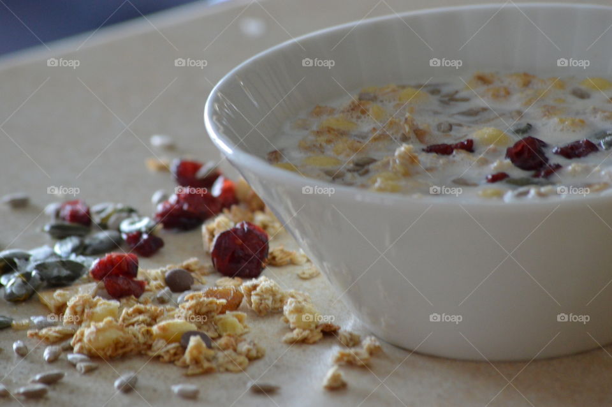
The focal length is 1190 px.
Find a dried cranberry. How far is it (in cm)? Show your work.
Pixel: (240, 251)
Edges: (214, 266), (267, 235)
Span in pixels = √((267 − 214)² + (266 − 235)²) = 61 px
Actual span ≈ 1.5 cm
Distance = focal length × actual span ÷ span in pixels = 1190 × 1.5 ÷ 61 = 29.3 cm
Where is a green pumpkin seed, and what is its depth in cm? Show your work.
Pixel: (60, 272)
Edges: (35, 270), (85, 270)
Span in pixels = 85 − 35 = 50 px
Actual span ≈ 1.2 cm
Distance = focal length × actual span ÷ span in pixels = 1190 × 1.2 ÷ 50 = 28.6 cm
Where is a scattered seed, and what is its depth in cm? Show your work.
Pixel: (65, 229)
Edges: (43, 229), (88, 230)
Span in pixels = √((88 − 43)² + (230 − 229)²) = 45 px
Actual span ≈ 1.2 cm
Distance = focal length × actual span ÷ span in pixels = 1190 × 1.2 ÷ 45 = 31.7 cm
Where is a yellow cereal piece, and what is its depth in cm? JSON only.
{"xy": [172, 330], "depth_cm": 25.7}
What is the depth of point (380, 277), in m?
0.239
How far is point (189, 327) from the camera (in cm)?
25.7
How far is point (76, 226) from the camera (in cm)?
31.4
